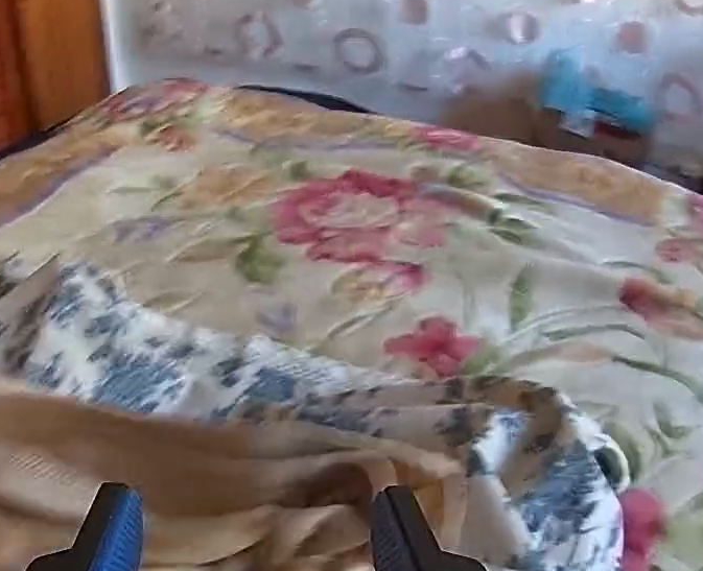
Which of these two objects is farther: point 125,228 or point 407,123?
point 407,123

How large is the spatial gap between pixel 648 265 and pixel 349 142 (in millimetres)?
539

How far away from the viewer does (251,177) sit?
1.002 m

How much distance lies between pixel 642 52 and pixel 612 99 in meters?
0.168

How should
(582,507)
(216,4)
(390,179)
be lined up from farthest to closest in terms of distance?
(216,4) → (390,179) → (582,507)

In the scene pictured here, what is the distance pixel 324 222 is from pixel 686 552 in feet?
2.032

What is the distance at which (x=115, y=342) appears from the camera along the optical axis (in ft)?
1.837

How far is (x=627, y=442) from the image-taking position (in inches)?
23.24

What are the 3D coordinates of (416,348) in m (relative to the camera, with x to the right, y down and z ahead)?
(0.069, 0.066, 0.685)

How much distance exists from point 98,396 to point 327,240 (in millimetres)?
409

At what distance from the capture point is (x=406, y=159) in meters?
1.066

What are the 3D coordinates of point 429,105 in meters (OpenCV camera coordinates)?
(0.233, -0.515, 1.806)

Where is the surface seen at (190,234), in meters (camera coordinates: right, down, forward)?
(-0.216, -0.071, 0.855)

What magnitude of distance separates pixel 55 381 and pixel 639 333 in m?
0.649

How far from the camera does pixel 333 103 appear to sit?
126.9cm

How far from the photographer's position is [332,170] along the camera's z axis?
1028 millimetres

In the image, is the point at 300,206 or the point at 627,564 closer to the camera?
the point at 627,564

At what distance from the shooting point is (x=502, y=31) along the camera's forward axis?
64.23 inches

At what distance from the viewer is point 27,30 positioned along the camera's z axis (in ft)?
3.524

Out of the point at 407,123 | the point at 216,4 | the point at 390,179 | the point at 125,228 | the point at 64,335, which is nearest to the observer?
the point at 64,335

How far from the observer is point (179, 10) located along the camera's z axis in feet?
6.208

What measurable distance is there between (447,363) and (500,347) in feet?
0.237

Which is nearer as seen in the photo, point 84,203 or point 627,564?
point 627,564
